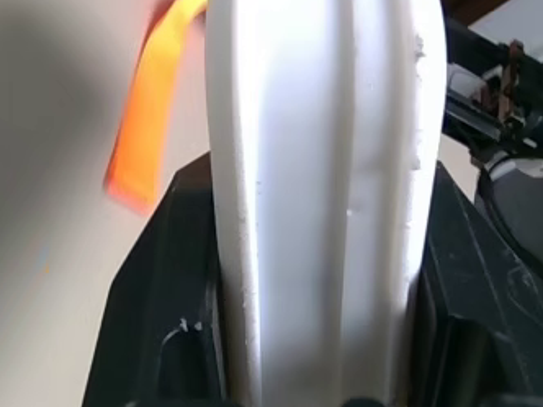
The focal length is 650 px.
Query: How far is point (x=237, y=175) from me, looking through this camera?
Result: 79 mm.
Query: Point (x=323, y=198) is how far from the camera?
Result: 81 mm.
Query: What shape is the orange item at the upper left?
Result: It's a long, narrow strip that curves near its top.
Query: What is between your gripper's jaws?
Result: A long white object with ridges.
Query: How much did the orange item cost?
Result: Can't tell from the photo.
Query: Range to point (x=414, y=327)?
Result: 89 mm.
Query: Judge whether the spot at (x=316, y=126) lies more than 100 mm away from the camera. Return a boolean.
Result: False
